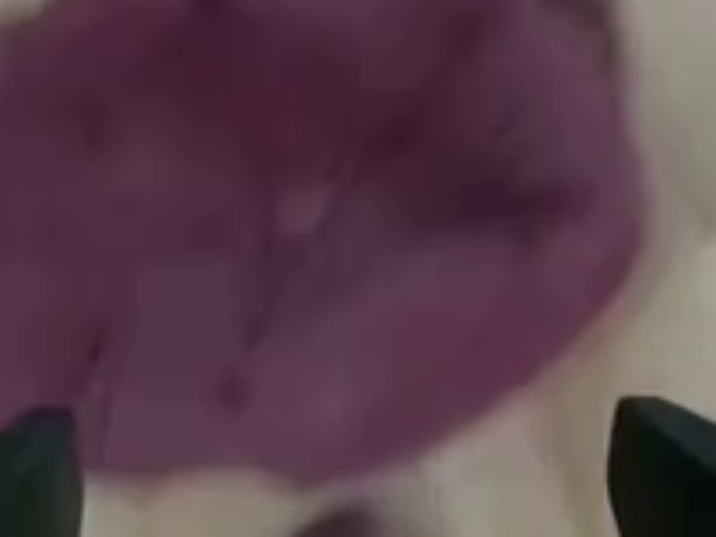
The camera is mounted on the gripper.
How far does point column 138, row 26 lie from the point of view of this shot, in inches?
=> Maybe 12.7 in.
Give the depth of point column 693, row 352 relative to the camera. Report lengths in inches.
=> The depth is 12.3 in.
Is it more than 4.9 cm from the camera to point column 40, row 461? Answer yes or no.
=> yes
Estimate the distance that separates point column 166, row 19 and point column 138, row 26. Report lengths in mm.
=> ~8 mm
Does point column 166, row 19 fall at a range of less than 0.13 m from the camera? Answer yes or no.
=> no
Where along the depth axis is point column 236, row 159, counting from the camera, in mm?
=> That's 339 mm.
